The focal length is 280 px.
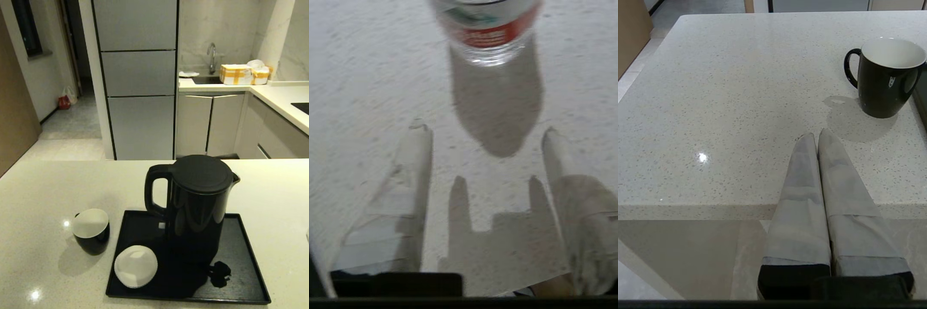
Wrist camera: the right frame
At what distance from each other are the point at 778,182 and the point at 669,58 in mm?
419

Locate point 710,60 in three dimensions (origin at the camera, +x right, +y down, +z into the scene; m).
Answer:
(-0.132, -0.201, 0.604)

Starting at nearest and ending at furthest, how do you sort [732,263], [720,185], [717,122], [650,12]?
[720,185] → [717,122] → [732,263] → [650,12]

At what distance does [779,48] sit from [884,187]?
411 millimetres

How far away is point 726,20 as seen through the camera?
742 mm

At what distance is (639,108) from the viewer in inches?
19.75

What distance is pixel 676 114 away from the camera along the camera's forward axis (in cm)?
48.1

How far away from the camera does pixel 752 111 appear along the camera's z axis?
473 mm

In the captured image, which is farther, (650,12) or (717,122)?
(650,12)

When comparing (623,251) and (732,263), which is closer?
(623,251)

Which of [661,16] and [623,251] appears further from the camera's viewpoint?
[661,16]

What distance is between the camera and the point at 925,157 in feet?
1.23

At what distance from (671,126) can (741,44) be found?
0.29 metres

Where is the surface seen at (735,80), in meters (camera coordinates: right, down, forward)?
(-0.070, -0.142, 0.543)

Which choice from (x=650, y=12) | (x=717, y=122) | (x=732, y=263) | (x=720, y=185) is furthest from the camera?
(x=650, y=12)

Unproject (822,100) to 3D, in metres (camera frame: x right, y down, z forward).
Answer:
(0.086, -0.095, 0.483)

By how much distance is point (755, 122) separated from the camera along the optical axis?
0.45 meters

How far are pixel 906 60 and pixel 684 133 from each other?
35.8 cm

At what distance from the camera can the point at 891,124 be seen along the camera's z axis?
0.43 m

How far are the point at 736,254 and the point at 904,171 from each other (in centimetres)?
95.0

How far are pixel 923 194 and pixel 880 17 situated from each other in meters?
0.54

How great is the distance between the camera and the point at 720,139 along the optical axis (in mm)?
432

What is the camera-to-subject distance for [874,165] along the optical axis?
374 millimetres
